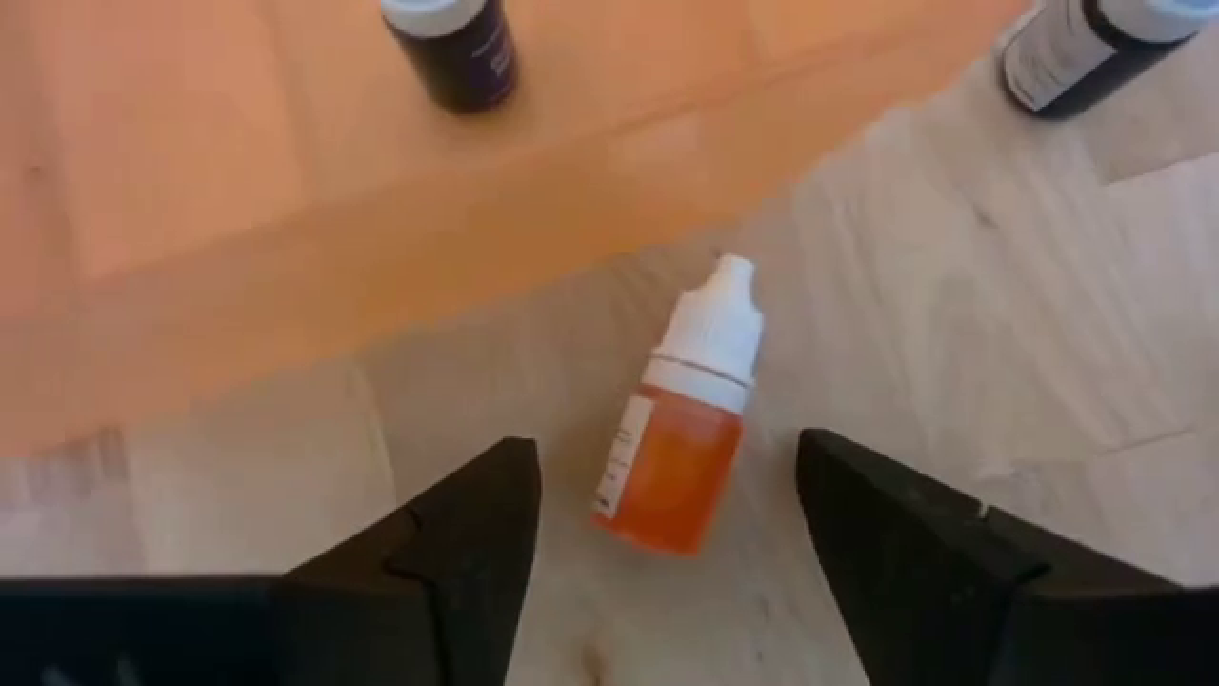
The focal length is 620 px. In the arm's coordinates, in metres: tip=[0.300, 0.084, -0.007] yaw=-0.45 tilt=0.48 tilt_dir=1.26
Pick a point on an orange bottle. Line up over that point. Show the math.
Orange bottle: pixel (679, 429)
Spot straight below the gripper: (673, 450)
Offset right in the picture ≈ 0.000 m
Offset up in the picture ≈ 0.004 m
Picture right, in the arm's axes = (cos(yaw), sin(yaw)) = (cos(-0.45), sin(-0.45)) = (0.900, -0.435)
Picture up, in the arm's axes = (-sin(yaw), cos(yaw)) = (0.435, 0.900)
Move = offset right × picture right + offset up × picture up = 0.000 × (0.900, -0.435) + 0.004 × (0.435, 0.900) = (0.002, 0.004) m
Goal = tip + move = (0.300, 0.084) + (0.002, 0.004) = (0.302, 0.088) m
Length of the move = √(0.002² + 0.004²) = 0.004 m
Lined up to begin with (within 0.02 m)? 0.004 < 0.02, so yes
